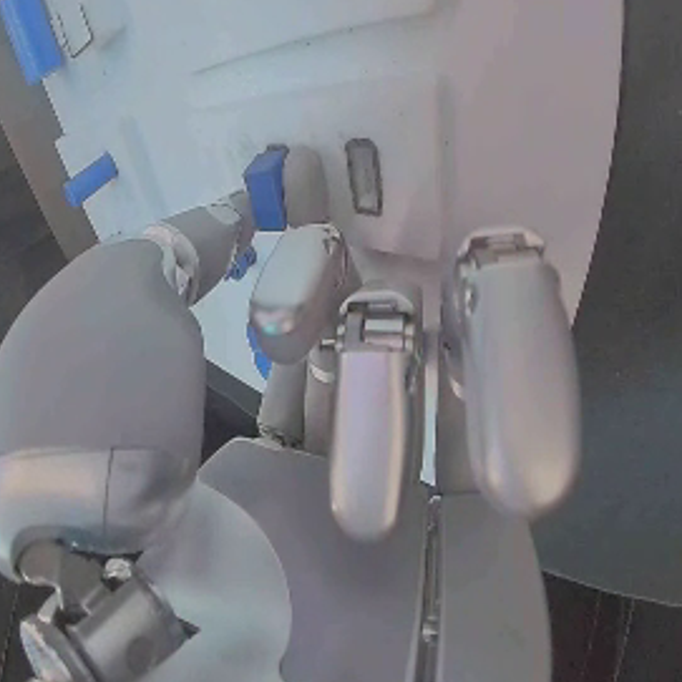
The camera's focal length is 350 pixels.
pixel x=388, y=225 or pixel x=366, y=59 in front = pixel x=366, y=59
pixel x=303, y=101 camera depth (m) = 0.103
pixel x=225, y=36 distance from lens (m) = 0.096
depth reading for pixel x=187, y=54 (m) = 0.106
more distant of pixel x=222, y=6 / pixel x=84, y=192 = pixel x=84, y=192
